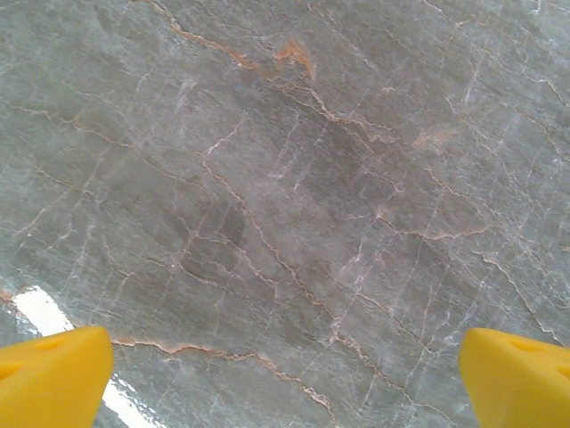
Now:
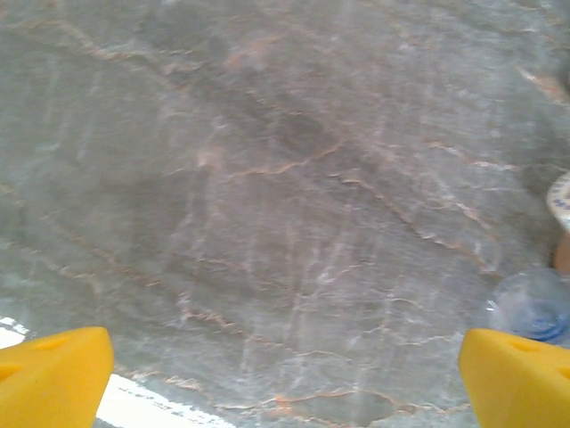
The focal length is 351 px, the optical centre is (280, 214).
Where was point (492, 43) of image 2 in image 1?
out of view
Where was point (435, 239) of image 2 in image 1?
[553, 334]
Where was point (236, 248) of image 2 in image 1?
[386, 292]
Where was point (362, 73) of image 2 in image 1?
[517, 174]
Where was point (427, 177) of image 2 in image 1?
[555, 276]
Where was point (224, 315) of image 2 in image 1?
[363, 347]
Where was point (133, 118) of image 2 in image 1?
[338, 168]
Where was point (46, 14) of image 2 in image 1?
[302, 82]
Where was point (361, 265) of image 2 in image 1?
hidden
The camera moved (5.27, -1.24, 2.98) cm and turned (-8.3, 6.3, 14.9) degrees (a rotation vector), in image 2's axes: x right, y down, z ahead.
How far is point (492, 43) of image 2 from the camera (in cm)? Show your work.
Same point in image 1: out of view, so can't triangulate
Depth by eye ≈ 17.2 cm
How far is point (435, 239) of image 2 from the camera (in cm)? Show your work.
Same point in image 1: (553, 334)
Lens distortion: small
Without the rotation = (553, 334) rotated by (8.3, -6.3, -14.9) degrees = (504, 212)
Disparity in x = 504 − 435 = 69 px
Pixels from centre = 504 − 280 = 224 px
Depth = (focal length × move right − pixels from centre × move ahead) ÷ disparity = (351 × 5.27 − 224 × 2.98) ÷ 69 = (1849.77 − 667.52) ÷ 69 = 1182.25 ÷ 69 = 17.1 cm
